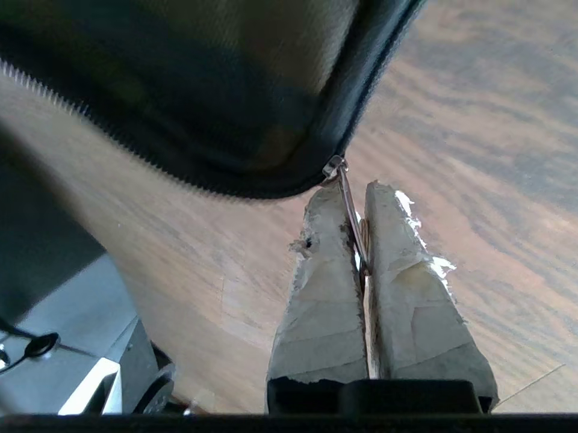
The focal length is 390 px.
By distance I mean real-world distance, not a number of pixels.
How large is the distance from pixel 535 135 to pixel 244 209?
24.1cm

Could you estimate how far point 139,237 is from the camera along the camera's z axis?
48.4 centimetres

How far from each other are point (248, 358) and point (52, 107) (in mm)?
403

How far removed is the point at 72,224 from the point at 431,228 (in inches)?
16.29

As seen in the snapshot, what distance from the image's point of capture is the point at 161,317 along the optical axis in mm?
623

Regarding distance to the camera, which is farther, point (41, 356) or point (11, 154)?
point (11, 154)

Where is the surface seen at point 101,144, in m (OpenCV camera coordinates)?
(-0.182, -0.070, 0.395)

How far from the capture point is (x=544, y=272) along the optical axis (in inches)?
10.24

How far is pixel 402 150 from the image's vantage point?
0.252 metres

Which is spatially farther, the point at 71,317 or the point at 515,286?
the point at 71,317

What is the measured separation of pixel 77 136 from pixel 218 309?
26.1cm

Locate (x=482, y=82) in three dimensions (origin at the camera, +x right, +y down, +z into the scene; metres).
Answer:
(0.107, -0.074, 0.205)

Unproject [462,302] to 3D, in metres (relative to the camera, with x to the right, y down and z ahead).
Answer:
(0.146, 0.072, 0.313)

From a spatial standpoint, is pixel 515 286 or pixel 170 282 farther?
pixel 170 282

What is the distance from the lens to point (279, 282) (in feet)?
1.368

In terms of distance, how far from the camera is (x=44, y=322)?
412 millimetres

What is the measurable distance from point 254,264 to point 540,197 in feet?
0.906

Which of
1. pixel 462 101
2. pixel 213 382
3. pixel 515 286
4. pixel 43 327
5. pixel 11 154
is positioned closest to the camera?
pixel 462 101

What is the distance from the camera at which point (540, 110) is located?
7.85 inches

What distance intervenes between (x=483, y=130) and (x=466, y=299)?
0.153 metres

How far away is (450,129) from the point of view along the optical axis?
22.9 centimetres

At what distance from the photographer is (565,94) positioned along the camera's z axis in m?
0.190

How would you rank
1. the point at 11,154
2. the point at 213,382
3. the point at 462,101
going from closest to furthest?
the point at 462,101
the point at 11,154
the point at 213,382
